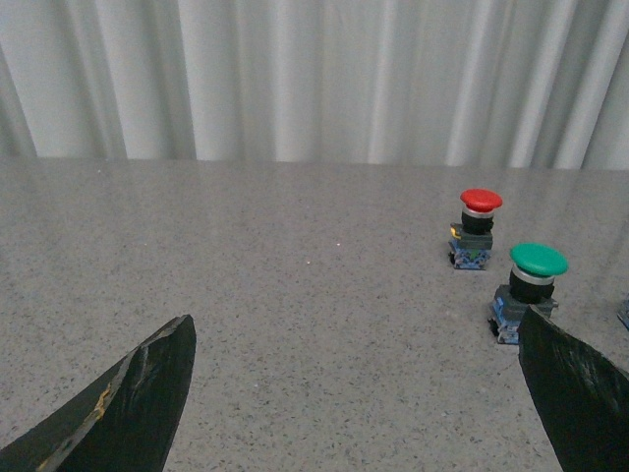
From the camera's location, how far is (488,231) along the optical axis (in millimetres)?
382

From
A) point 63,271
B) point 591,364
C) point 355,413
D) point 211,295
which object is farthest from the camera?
point 63,271

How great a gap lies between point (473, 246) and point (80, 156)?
0.703 meters

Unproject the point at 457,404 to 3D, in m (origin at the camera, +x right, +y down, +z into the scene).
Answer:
(0.095, 0.108, 0.259)

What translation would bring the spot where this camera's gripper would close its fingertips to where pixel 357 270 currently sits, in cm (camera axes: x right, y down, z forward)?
(3.5, 0.8, 29.5)

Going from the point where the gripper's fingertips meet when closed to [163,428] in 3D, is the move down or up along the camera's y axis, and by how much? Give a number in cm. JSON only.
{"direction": "down", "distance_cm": 1.8}

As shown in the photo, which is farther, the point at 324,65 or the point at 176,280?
the point at 324,65

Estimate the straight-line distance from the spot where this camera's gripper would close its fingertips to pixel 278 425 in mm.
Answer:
173

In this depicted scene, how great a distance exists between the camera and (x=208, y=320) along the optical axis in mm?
328

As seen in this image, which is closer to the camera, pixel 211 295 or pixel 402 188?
pixel 211 295

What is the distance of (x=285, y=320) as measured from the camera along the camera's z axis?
33.1 cm

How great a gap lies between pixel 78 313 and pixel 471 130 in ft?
2.059

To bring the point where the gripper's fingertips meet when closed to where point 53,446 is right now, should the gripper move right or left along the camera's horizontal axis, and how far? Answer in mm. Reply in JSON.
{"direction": "left", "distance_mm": 49}

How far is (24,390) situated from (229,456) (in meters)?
0.154

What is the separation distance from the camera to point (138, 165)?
0.669 meters

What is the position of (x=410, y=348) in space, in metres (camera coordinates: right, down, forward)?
(0.074, 0.083, 0.303)

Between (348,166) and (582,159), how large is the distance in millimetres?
418

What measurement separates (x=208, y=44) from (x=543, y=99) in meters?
0.551

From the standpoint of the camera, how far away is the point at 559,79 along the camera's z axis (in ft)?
2.092

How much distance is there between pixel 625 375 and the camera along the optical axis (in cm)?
7.4

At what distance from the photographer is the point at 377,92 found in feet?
2.092

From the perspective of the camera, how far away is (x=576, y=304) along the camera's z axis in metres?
0.355

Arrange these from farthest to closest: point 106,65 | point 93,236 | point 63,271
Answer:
point 106,65 > point 93,236 > point 63,271

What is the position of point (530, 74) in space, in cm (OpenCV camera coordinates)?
(35.2, -27.3, 63.3)

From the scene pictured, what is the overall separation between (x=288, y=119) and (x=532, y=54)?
40.5cm

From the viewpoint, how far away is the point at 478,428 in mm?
244
